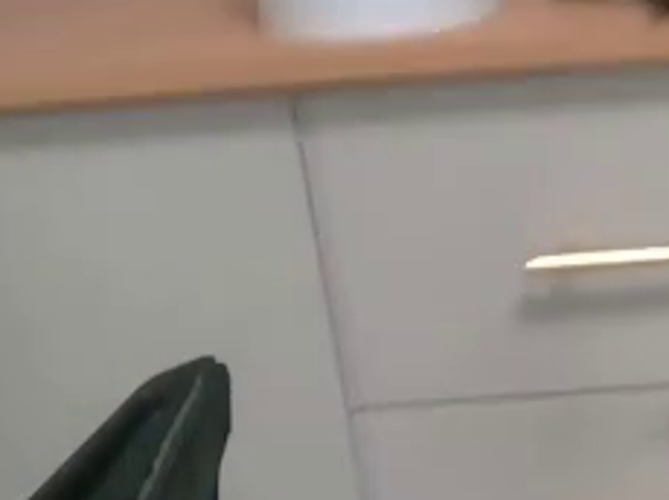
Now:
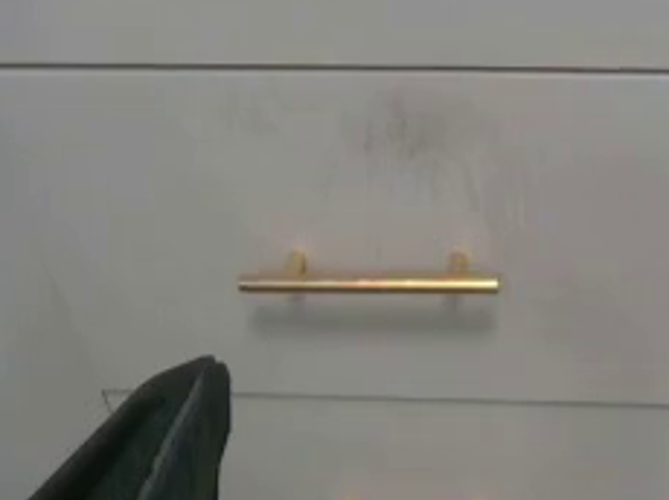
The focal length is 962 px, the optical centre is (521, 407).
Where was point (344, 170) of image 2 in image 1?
[630, 460]
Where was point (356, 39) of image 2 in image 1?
[653, 374]
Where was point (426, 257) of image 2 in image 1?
out of view
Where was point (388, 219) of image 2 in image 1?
[656, 491]
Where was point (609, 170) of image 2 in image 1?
out of view
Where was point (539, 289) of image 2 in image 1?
out of view
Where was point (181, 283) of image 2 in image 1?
out of view
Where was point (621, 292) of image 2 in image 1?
out of view
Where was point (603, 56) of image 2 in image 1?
out of view
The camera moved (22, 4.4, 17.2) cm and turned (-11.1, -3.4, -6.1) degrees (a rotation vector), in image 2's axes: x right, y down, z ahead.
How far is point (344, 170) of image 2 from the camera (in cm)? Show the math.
Same point in image 1: (630, 460)
Lens distortion: small
Without the rotation = (630, 460) rotated by (11.1, 3.4, 6.1) degrees = (693, 287)
Disparity in x = 693 - 344 = 349 px
Pixels from centre = 693 - 521 = 172 px
Depth = (focal length · move right - pixels from centre · move ahead) / disparity = (962 · 22 - 172 · 17.2) / 349 = (21164 - 2958.4) / 349 = 18205.6 / 349 = 52.2 cm
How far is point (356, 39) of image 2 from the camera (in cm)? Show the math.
Same point in image 1: (653, 374)
Lens distortion: small
Without the rotation = (653, 374) rotated by (11.1, 3.4, 6.1) degrees = (729, 201)
Disparity in x = 729 - 356 = 373 px
Pixels from centre = 729 - 521 = 208 px
Depth = (focal length · move right - pixels from centre · move ahead) / disparity = (962 · 22 - 208 · 17.2) / 373 = (21164 - 3577.6) / 373 = 17586.4 / 373 = 47.1 cm
